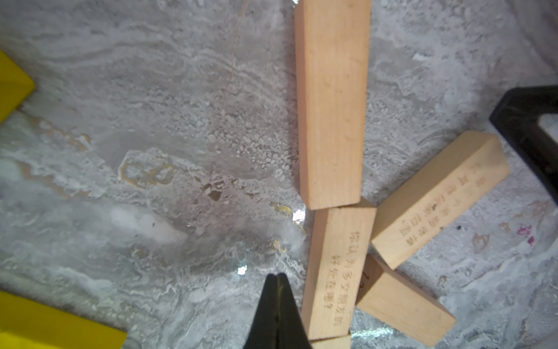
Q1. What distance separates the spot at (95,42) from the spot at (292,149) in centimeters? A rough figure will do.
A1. About 8 cm.

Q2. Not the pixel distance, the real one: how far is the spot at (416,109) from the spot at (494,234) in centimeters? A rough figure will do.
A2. About 11 cm.

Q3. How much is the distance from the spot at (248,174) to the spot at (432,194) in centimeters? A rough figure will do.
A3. About 9 cm.

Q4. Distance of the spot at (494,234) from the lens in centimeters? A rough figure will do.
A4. About 13 cm.

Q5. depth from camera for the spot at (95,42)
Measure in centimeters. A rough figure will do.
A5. About 7 cm.

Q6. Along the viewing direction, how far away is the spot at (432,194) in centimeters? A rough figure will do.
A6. About 9 cm.

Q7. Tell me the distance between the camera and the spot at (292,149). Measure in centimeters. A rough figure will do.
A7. About 9 cm.

